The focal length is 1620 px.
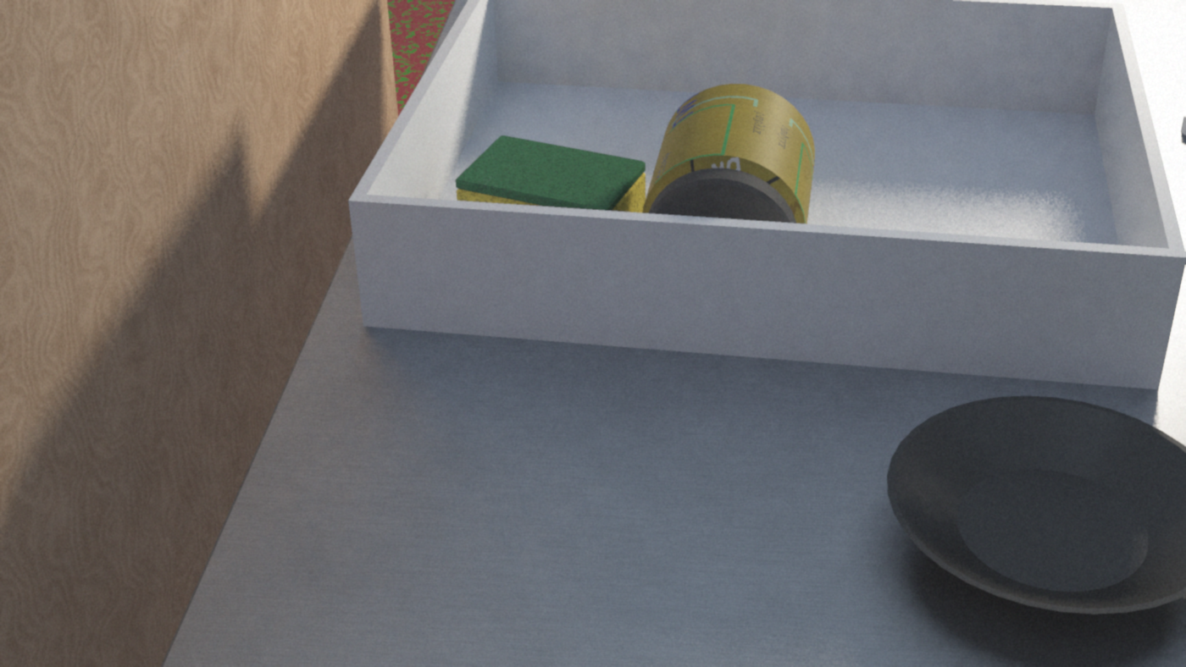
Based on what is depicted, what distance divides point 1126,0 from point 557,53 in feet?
1.42

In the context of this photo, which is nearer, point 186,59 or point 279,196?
point 186,59

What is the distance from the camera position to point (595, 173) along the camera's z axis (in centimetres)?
90.2

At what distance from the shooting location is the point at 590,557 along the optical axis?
696 mm

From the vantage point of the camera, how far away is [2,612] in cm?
71.1

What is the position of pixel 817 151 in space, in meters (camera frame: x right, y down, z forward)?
(0.137, -0.111, 0.991)

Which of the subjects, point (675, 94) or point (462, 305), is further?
point (675, 94)

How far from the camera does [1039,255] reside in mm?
758

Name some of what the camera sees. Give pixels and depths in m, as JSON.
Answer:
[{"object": "plate", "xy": [1047, 503], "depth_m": 0.713}]

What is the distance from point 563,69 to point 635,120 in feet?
0.24

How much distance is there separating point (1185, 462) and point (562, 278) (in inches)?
11.97

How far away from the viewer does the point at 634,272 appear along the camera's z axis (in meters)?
0.80

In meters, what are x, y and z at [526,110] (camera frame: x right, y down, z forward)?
(-0.043, -0.144, 1.047)

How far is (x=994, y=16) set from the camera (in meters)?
1.00

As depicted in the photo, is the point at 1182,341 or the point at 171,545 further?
the point at 171,545

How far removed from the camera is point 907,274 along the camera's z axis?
77.5cm

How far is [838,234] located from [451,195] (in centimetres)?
27.5

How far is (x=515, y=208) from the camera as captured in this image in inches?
31.33
